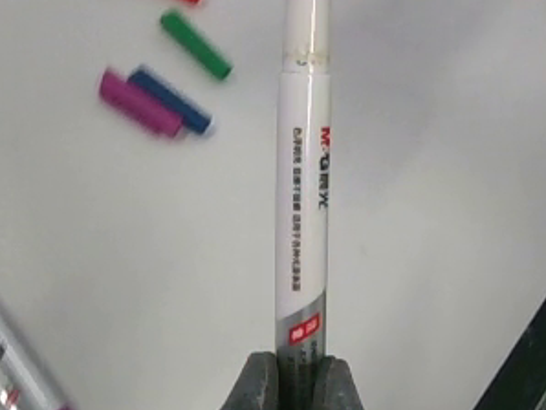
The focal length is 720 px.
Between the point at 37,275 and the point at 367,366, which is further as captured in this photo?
the point at 367,366

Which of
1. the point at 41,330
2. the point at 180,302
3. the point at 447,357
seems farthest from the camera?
the point at 447,357

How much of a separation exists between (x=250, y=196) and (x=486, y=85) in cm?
19.3

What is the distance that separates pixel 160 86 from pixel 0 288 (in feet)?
0.398

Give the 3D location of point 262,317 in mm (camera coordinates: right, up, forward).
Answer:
(-4, -51, 323)

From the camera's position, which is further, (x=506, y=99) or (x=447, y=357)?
(x=506, y=99)

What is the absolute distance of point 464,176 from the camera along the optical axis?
1.348 feet

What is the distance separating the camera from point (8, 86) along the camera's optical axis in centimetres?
33.5

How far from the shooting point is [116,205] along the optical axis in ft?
1.065

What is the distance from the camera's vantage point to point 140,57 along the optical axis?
0.369 meters

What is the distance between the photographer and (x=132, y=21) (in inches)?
14.89

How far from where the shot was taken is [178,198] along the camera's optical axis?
1.107ft

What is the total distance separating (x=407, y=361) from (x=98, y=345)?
14.5 cm

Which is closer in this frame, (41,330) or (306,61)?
(306,61)

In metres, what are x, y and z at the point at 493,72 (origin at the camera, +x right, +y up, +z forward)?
(0.143, 0.085, 0.464)

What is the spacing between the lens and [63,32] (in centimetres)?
36.0

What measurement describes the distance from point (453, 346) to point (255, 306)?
0.106 meters

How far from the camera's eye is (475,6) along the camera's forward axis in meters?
0.490

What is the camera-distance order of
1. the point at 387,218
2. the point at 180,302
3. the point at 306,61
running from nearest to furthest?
the point at 306,61 < the point at 180,302 < the point at 387,218

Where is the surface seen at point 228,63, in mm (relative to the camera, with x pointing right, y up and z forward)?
(-22, 71, 377)

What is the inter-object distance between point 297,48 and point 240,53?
0.268m

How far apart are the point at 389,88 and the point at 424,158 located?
1.86 inches

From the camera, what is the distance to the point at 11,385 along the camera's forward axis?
0.266 m
